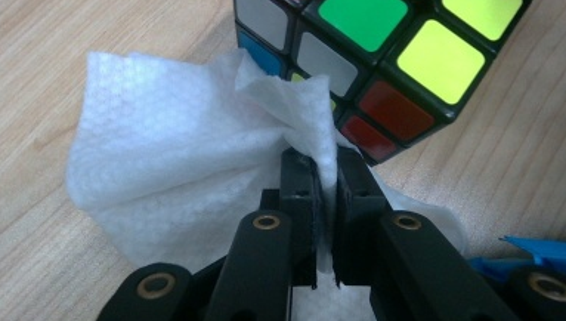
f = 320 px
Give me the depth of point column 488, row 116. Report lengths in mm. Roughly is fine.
124
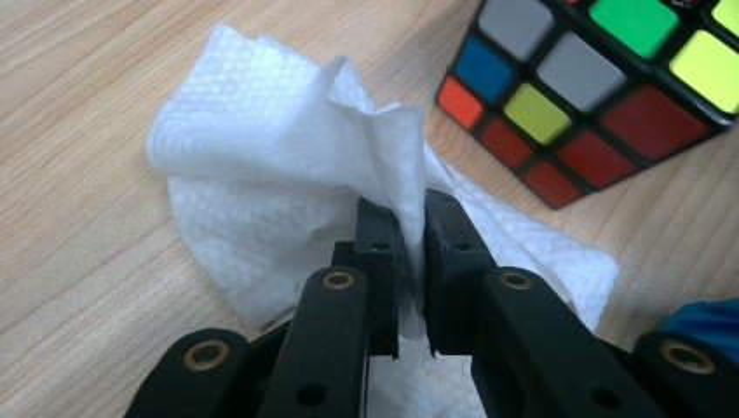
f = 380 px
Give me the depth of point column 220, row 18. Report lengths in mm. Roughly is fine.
134
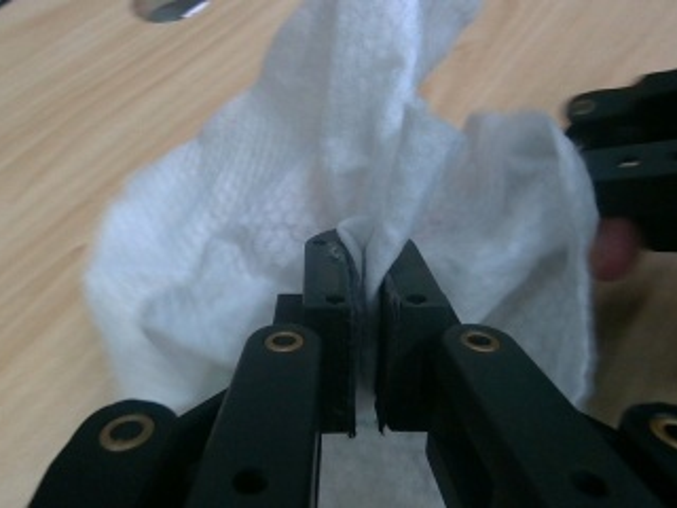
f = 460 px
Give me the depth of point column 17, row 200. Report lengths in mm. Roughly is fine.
203
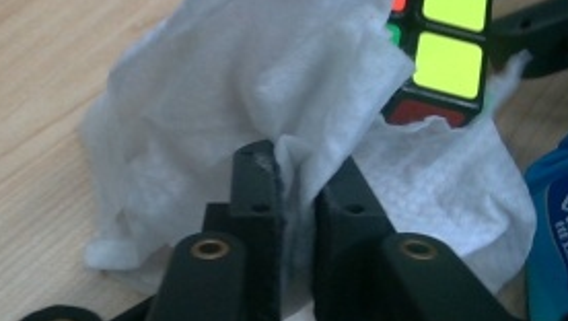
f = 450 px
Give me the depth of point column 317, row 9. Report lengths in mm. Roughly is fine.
89
